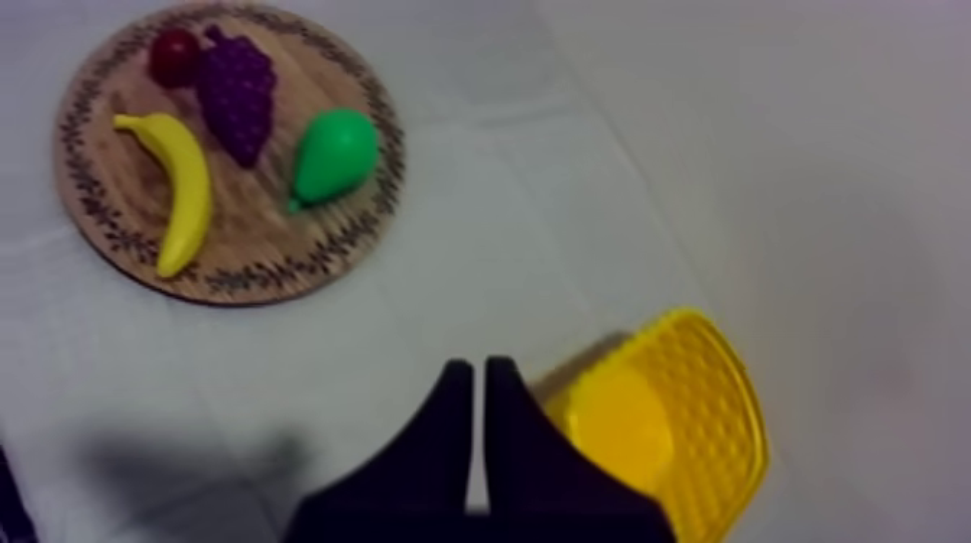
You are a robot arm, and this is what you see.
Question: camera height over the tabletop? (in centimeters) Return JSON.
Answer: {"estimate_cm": 37.8}

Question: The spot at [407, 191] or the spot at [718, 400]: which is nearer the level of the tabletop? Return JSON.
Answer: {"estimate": "spot at [407, 191]"}

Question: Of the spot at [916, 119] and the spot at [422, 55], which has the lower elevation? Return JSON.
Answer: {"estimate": "spot at [422, 55]"}

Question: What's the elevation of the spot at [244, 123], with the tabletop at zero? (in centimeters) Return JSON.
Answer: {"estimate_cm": 2.5}

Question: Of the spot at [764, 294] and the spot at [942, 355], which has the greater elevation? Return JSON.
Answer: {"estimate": "spot at [942, 355]"}

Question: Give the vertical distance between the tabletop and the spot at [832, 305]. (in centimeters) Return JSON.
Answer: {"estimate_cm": 12.9}

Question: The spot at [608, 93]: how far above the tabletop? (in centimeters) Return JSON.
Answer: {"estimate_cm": 1.5}

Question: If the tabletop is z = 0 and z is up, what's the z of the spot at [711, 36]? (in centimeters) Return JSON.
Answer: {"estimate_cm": 16.2}

